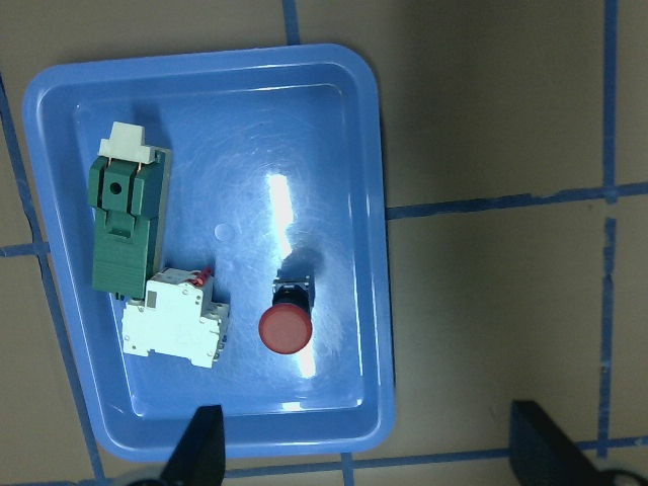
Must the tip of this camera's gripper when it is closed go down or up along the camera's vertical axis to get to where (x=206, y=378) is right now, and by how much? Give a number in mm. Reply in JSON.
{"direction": "down", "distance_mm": 63}

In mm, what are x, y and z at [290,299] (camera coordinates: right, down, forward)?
(-28, 41, 352)

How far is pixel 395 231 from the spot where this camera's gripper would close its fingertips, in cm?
24.5

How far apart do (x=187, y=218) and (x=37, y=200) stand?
121mm

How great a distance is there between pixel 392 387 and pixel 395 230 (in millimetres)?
132

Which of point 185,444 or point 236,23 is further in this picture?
point 236,23

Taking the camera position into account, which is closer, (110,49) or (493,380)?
(110,49)

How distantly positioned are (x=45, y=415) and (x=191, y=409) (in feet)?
0.45

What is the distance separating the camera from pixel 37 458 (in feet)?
1.46

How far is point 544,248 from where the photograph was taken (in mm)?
394

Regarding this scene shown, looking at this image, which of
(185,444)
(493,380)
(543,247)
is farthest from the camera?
(493,380)

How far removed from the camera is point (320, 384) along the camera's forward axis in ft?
1.40

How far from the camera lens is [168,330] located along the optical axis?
1.230 ft

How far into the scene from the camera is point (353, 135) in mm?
358

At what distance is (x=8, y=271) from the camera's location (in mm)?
397

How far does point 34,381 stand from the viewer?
1.390ft

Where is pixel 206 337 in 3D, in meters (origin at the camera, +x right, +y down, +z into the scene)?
(-0.097, 0.075, 0.377)

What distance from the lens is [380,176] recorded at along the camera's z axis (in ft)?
1.15

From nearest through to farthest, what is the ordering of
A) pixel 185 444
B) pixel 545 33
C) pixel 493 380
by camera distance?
1. pixel 185 444
2. pixel 545 33
3. pixel 493 380

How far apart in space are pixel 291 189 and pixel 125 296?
6.20 inches

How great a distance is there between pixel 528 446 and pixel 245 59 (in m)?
0.30

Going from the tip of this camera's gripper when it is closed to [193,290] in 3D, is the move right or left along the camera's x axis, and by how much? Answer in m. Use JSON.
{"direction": "left", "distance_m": 0.116}

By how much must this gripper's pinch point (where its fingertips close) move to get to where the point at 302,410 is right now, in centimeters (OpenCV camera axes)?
(-3.5, 9.5, 27.2)

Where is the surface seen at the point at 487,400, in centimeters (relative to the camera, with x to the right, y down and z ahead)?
(14.7, 14.3, 43.1)

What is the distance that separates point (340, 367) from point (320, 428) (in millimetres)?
57

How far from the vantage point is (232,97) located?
364 millimetres

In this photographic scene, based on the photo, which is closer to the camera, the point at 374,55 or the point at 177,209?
the point at 374,55
